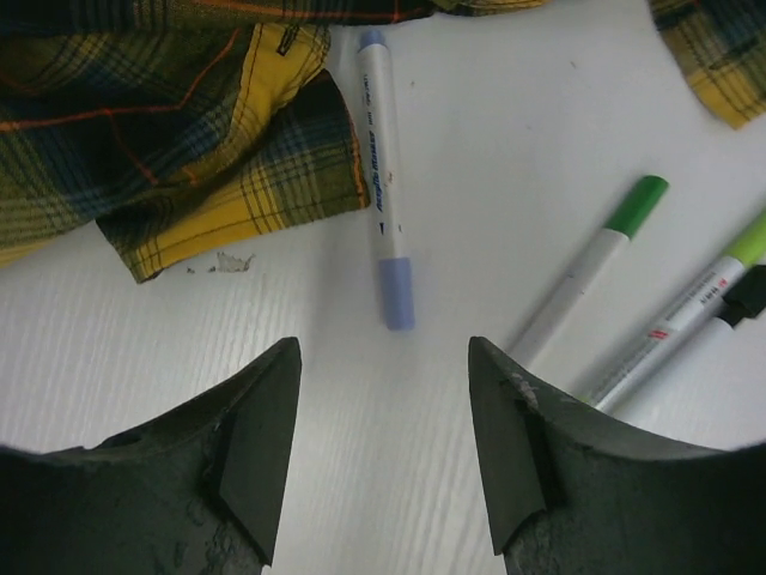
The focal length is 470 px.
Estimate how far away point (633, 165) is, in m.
0.206
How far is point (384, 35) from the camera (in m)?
0.195
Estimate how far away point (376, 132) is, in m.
0.191
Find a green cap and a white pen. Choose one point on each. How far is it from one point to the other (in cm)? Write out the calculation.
Green cap: at (642, 198), depth: about 20.1 cm
White pen: at (378, 125), depth: about 19.1 cm
Gap across the image: about 11.7 cm
Depth gap = 20.1 - 19.1 = 1.0 cm
Distance = sqrt(gap across the image^2 + depth gap^2) = sqrt(11.7^2 + 1.0^2) = 11.7 cm
